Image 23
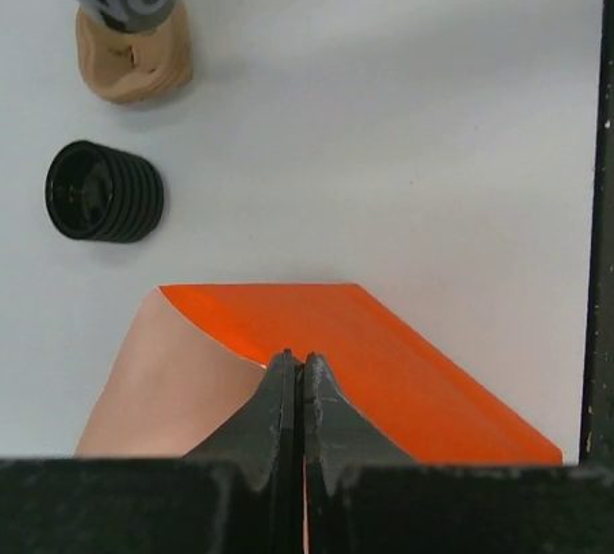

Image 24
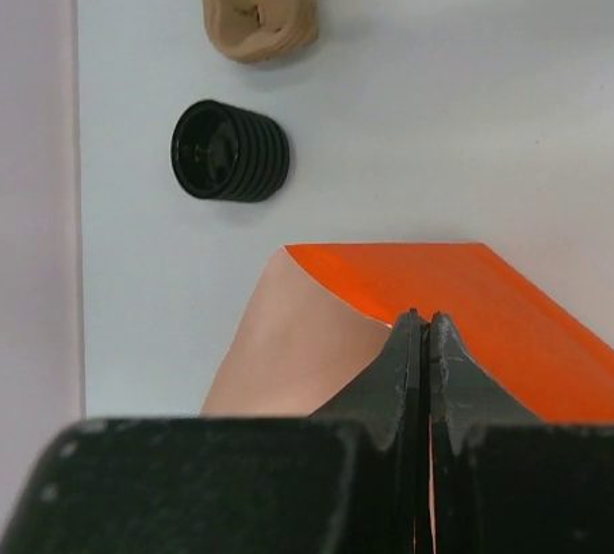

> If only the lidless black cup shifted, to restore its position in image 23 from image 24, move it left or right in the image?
Left.
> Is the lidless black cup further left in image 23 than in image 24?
Yes.
